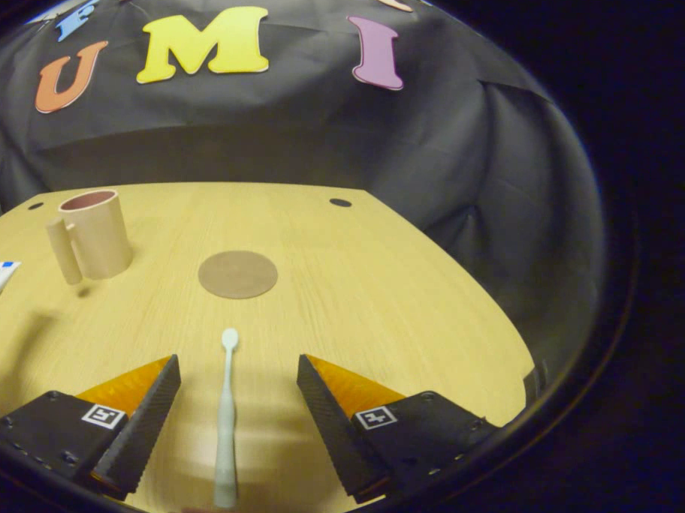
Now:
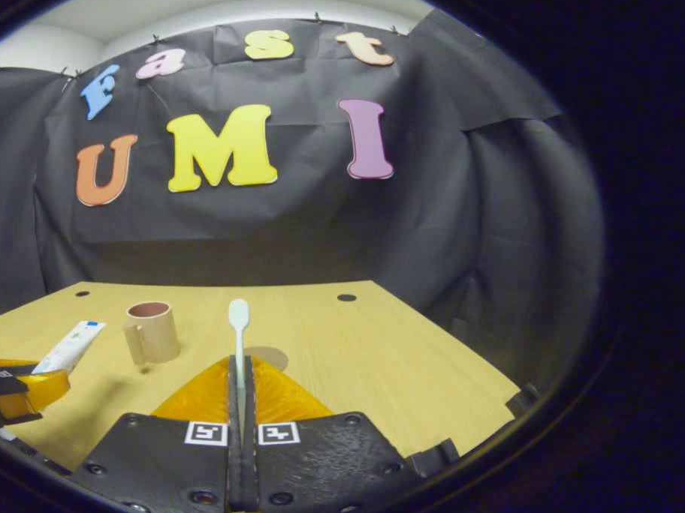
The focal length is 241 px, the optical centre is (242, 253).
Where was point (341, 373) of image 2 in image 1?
[349, 291]
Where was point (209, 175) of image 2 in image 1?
[187, 64]
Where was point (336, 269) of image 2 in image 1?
[327, 173]
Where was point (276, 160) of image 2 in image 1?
[268, 53]
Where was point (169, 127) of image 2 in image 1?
[146, 28]
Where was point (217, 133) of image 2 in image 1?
[201, 28]
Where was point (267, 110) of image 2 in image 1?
[263, 12]
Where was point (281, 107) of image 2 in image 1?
[280, 11]
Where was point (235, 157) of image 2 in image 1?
[219, 47]
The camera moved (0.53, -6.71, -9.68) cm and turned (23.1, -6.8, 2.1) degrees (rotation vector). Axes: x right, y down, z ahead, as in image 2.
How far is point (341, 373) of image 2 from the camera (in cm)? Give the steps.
Match in image 1: (349, 291)
Lens distortion: too large to triangulate
Depth by eye ≈ 29.6 cm
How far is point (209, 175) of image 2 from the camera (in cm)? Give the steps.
Match in image 1: (187, 64)
Lens distortion: too large to triangulate
Depth by eye ≈ 74.2 cm
